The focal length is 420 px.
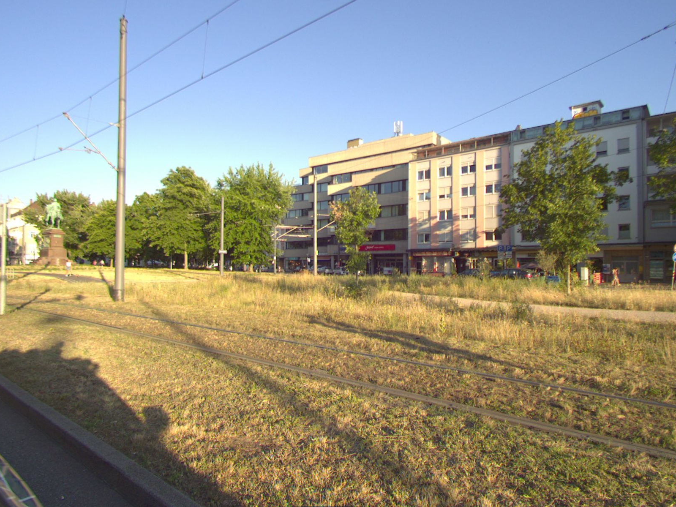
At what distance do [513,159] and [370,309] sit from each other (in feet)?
145

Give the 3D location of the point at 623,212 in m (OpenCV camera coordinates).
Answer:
(29.93, -4.23, 45.05)

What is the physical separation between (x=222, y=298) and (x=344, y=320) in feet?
28.5

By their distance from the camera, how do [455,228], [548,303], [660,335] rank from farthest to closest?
[455,228], [548,303], [660,335]

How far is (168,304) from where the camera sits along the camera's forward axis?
16185 millimetres

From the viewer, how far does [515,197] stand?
40.4 metres

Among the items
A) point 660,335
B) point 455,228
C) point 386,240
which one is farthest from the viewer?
point 386,240

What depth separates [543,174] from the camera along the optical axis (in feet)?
133

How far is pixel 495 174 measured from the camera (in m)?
53.7

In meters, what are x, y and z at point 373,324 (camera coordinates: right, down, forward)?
(0.89, 1.77, 10.84)

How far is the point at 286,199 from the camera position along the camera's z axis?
6266 centimetres

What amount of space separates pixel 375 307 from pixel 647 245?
42.7 meters

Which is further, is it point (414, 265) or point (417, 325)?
point (414, 265)

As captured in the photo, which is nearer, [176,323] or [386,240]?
[176,323]

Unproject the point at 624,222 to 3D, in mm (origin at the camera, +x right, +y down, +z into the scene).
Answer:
(29936, -3232, 44961)

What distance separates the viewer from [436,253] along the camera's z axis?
58577 mm

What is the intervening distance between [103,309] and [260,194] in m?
49.9

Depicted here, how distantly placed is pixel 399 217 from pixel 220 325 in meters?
60.4

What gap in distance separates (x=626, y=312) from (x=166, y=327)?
13181 millimetres

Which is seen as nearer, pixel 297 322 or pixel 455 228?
pixel 297 322

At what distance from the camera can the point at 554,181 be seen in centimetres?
4031

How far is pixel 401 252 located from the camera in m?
68.6

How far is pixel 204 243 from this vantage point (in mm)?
68475
